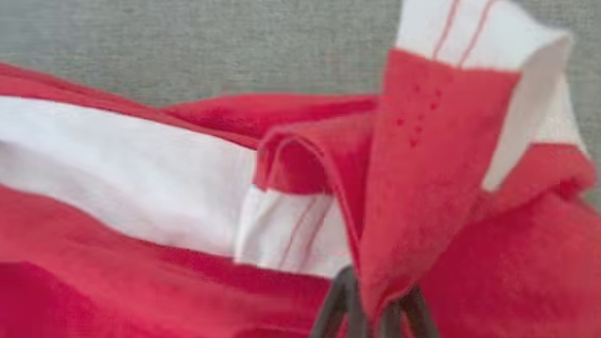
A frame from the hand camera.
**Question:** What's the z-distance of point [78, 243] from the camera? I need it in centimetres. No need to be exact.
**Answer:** 14

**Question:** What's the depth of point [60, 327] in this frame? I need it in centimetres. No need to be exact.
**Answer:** 15

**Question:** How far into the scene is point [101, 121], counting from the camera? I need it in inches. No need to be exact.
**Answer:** 6

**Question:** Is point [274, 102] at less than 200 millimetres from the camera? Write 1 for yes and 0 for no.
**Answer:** 1

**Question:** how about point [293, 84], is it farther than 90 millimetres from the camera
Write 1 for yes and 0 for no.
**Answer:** 1

